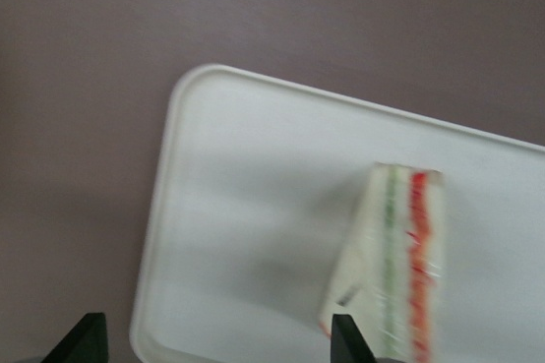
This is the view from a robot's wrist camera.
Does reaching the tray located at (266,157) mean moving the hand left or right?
right
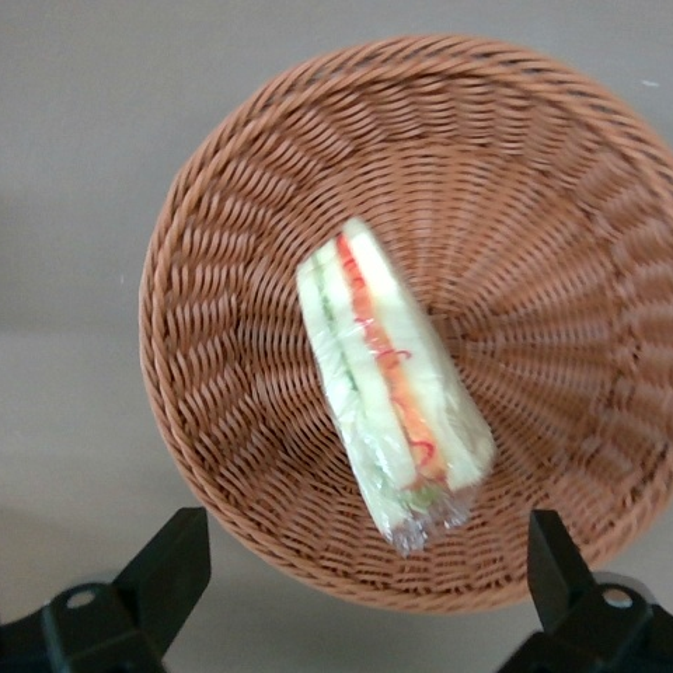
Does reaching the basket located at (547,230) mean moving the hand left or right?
right
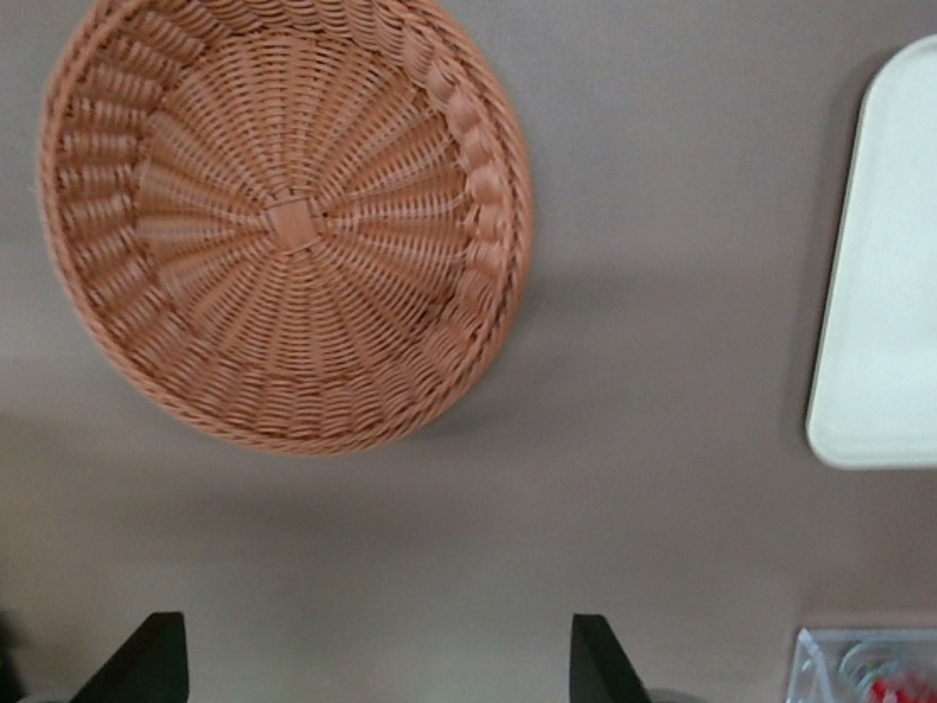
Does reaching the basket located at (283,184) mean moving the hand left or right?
left
